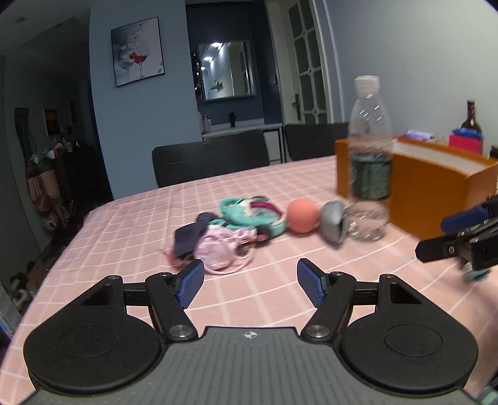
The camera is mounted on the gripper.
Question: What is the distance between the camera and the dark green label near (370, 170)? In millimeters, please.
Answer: 256mm

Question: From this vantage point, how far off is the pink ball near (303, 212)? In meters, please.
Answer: 0.325m

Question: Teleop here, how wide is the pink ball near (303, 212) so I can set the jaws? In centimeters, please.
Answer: 4.6cm

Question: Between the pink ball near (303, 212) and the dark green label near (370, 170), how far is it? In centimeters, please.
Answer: 11.2cm

